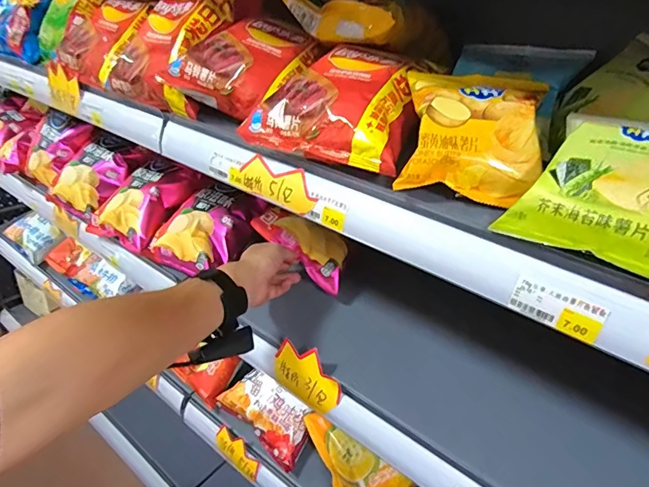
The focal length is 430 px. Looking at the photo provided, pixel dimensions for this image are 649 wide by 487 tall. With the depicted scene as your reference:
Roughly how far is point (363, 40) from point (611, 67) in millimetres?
236

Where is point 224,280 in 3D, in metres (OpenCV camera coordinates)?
(-0.107, 0.040, 0.464)

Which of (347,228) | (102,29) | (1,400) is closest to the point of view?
(1,400)

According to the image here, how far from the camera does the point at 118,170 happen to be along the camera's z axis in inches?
30.56

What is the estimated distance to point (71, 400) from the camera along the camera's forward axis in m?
0.306

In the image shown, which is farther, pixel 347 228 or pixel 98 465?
pixel 98 465

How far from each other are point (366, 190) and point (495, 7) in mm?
510

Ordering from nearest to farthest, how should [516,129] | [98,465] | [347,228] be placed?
[516,129], [347,228], [98,465]

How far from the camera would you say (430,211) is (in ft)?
1.188

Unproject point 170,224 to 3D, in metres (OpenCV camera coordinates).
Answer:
(-0.237, -0.029, 0.661)

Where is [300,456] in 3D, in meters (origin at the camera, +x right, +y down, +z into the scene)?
(-0.036, 0.327, 0.659)

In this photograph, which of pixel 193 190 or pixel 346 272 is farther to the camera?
pixel 193 190

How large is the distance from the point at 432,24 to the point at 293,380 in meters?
0.462

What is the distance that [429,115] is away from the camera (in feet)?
1.212

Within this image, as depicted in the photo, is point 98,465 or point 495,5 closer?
point 495,5

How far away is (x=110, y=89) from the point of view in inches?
21.75

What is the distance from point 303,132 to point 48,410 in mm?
299

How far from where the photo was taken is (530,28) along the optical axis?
2.314 feet

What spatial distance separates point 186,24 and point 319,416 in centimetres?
56.1

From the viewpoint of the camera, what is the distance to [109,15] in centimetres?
62.4

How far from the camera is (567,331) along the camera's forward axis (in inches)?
12.15

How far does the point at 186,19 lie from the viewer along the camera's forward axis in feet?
1.661
